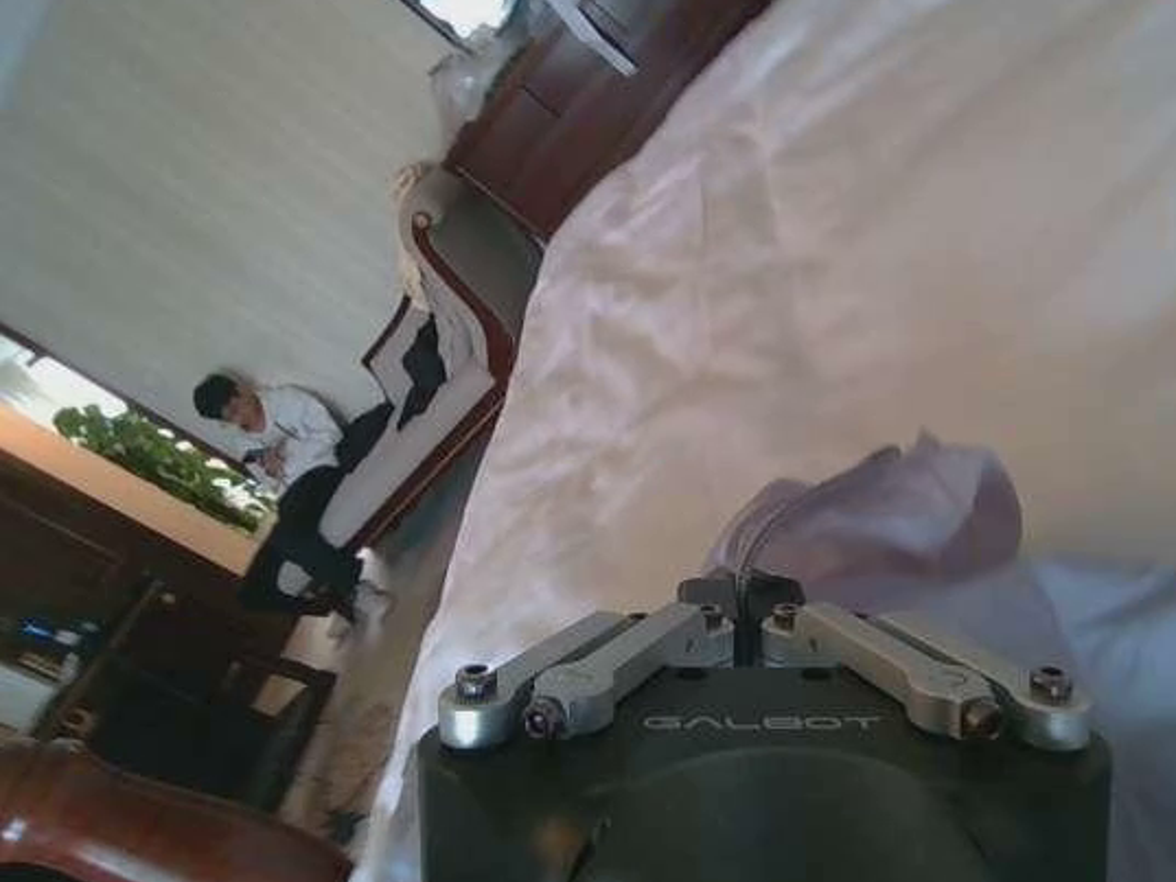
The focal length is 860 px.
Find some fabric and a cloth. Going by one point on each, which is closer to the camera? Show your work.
Fabric: pixel (1039, 182), depth ≈ 46.8 cm
Cloth: pixel (298, 432), depth ≈ 398.4 cm
Compare the depths: 46.8 < 398.4
Closer: fabric
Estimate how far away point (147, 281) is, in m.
3.775
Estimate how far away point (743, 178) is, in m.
0.913
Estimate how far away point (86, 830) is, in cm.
68.3
